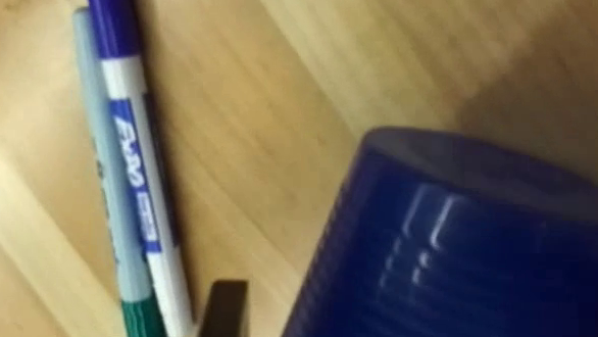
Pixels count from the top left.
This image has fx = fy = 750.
The depth of the purple-capped marker @ 139,156 is 219 mm.
The vector from point 36,184 to the purple-capped marker @ 139,156 has a length of 51 mm.
In camera coordinates, point 20,116 has a depth of 244 mm.
